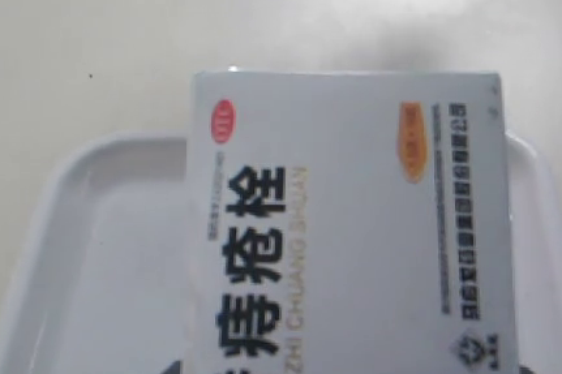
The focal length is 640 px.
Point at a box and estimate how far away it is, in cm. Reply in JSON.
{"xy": [351, 364], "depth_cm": 9.5}
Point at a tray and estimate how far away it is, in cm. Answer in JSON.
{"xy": [88, 331], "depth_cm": 22.7}
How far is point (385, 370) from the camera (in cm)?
9.5
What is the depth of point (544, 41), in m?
0.30
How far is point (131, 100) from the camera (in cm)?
29.2
